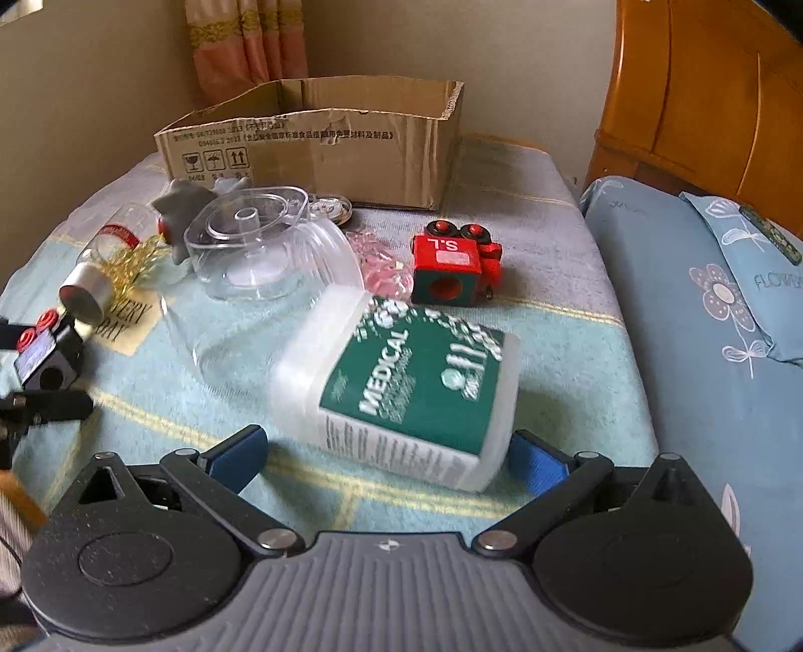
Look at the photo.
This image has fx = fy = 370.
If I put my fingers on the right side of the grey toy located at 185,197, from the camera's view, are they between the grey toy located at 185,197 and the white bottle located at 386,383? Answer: yes
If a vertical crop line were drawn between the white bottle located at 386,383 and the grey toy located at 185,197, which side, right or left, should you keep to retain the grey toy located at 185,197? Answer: left
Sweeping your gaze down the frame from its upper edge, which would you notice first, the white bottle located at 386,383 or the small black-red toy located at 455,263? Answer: the small black-red toy
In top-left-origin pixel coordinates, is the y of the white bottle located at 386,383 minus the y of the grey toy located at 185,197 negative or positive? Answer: positive
